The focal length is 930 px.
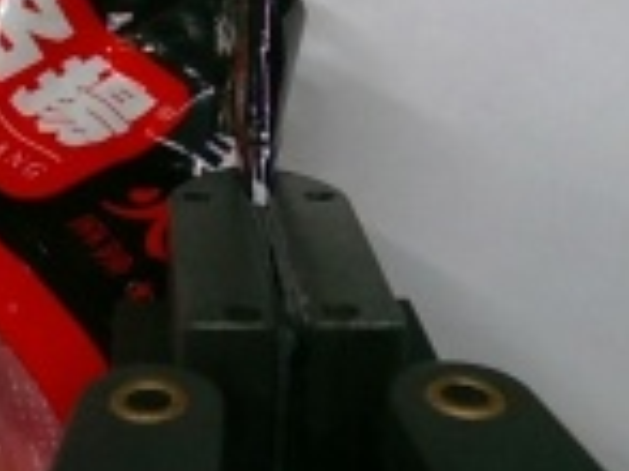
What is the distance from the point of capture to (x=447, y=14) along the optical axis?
139mm

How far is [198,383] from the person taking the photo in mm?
68

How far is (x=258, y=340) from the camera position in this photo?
2.88 inches

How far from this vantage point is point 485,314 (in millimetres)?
116

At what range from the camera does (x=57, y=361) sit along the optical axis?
82 mm

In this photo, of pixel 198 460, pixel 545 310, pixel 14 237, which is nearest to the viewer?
pixel 198 460

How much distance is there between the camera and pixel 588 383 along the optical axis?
112 mm

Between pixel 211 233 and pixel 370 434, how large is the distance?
2.2 centimetres

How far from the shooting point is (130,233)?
91 millimetres

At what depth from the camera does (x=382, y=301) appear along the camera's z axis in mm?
77

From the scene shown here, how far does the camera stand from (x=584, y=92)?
132mm

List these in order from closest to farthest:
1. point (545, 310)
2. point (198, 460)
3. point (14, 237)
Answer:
point (198, 460) < point (14, 237) < point (545, 310)

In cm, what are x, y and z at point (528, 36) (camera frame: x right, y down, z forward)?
(3.0, -2.9, 13.7)

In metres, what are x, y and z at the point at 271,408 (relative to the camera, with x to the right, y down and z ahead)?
(-0.004, 0.014, 0.075)

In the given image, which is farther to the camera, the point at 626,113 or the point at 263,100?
the point at 626,113

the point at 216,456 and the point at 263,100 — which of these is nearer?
the point at 216,456

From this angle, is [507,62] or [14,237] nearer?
[14,237]

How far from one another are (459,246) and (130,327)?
0.052 m

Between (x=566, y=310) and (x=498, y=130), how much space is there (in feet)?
0.087

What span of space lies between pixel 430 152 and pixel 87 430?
75 millimetres

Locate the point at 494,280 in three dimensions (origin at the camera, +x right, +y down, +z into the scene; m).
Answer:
(0.021, 0.005, 0.118)
